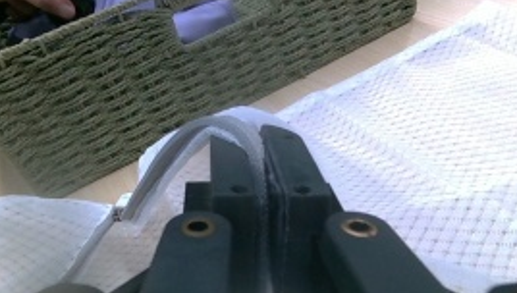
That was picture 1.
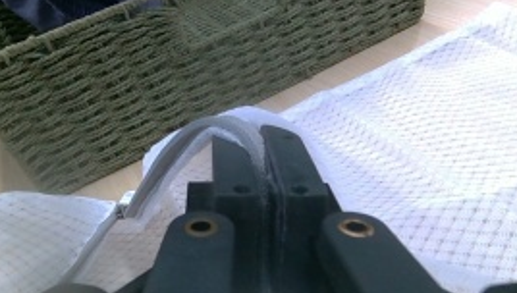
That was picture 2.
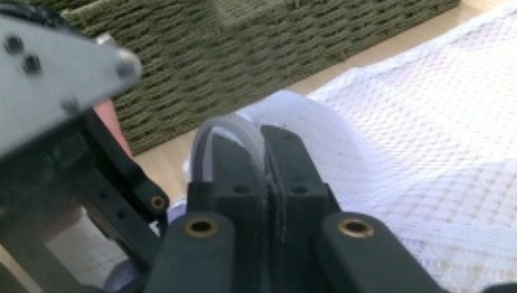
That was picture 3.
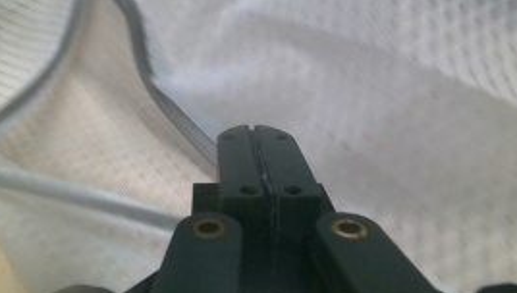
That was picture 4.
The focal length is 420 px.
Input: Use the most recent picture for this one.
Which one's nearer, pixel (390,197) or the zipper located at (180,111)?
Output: pixel (390,197)
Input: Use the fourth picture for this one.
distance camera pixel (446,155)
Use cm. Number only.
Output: 15.8
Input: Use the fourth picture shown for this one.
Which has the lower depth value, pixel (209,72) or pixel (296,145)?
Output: pixel (296,145)
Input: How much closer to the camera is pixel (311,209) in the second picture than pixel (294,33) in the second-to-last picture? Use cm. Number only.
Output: 25.2
